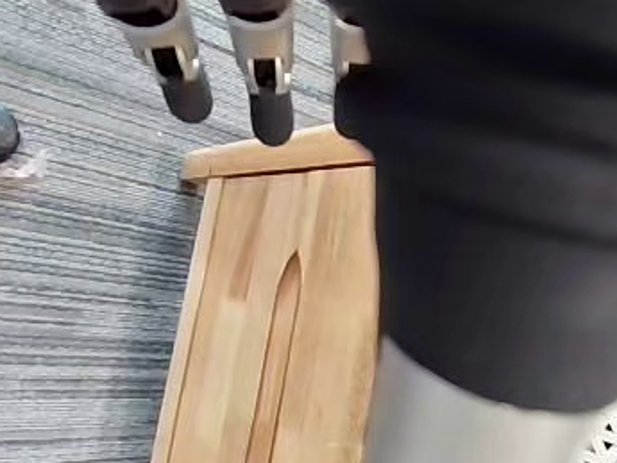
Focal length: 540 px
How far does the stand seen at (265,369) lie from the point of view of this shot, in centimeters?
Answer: Approx. 39.4 cm
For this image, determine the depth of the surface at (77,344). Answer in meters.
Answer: Approx. 0.558 m
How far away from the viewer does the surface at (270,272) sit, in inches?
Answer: Approx. 16.0 in
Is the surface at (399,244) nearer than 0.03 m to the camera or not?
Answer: No
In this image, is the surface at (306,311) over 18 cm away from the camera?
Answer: Yes
